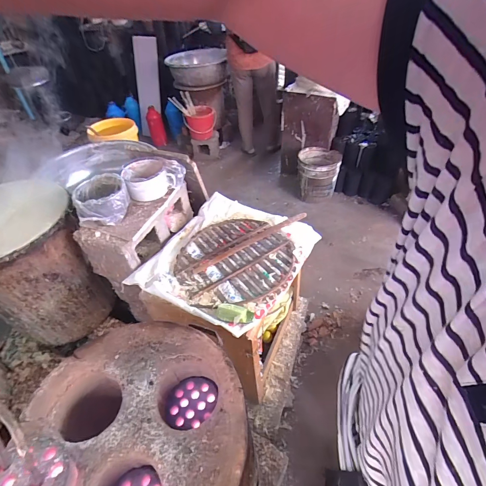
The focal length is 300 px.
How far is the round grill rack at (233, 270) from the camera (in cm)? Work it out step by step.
Edge pixels: (174, 264), (294, 264)
Real size ~ 38.6 cm
Size in the image = 294 - 174 = 120 px
Depth = focal length * real size / size in the image = 300 * 38.6 / 120 = 96.5 cm
